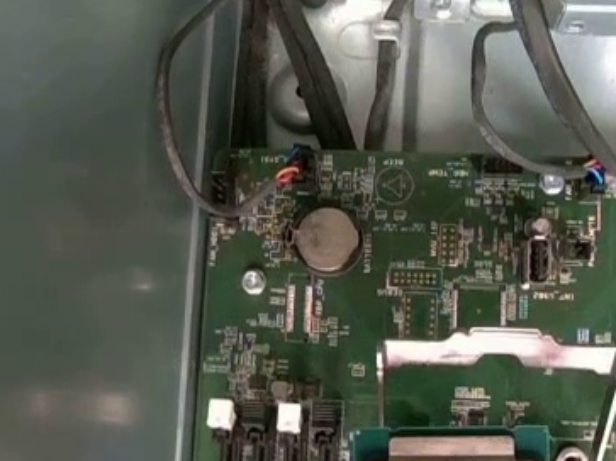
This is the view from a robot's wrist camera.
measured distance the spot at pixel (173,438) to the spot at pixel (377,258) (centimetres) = 8.3
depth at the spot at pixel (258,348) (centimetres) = 21.7
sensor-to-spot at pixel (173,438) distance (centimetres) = 21.0
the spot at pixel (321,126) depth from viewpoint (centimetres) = 23.4
